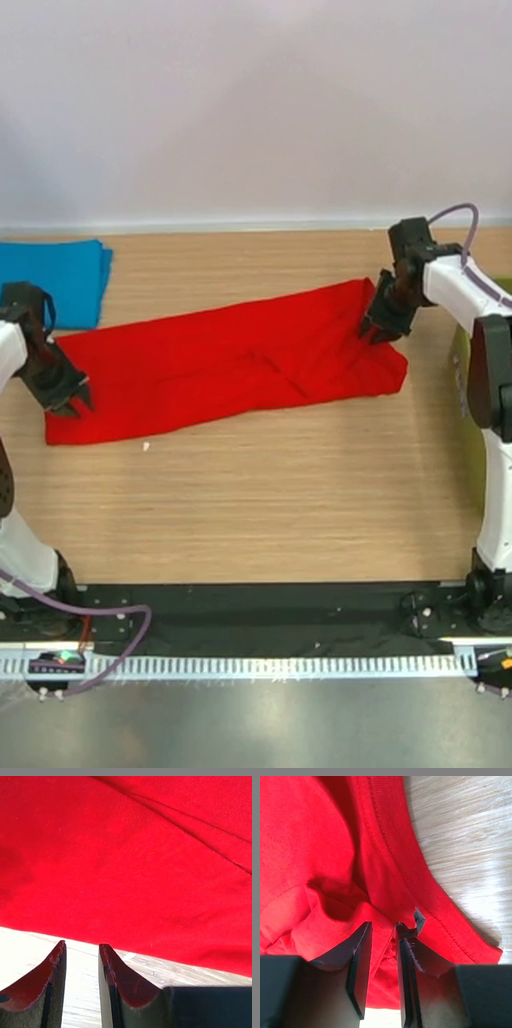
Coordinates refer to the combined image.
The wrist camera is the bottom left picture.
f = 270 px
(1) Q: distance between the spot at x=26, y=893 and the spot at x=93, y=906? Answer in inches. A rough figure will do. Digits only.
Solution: 2
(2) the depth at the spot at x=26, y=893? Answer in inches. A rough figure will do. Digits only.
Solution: 6
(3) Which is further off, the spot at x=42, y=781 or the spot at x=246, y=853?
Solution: spot at x=246, y=853
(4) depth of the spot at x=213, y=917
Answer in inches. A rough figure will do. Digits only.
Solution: 9
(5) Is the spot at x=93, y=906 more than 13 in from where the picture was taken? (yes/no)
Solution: No.
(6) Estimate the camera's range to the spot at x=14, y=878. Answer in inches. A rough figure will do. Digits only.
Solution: 6
